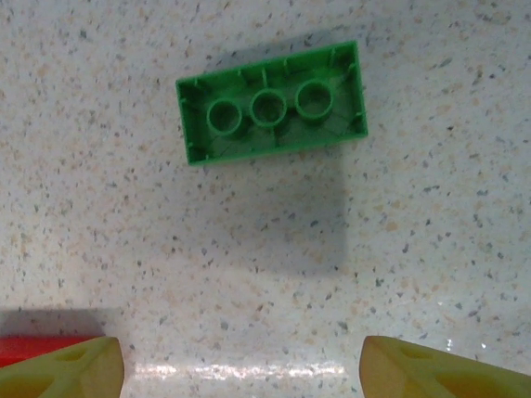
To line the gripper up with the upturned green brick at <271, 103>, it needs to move 12 mm right.
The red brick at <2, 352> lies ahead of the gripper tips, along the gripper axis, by 48 mm.
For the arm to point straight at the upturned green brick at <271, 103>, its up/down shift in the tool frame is 51 mm up.
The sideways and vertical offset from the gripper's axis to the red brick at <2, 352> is 105 mm left and 50 mm down.
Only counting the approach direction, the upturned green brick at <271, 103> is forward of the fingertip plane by 79 mm.
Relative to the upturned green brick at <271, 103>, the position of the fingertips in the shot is lower.
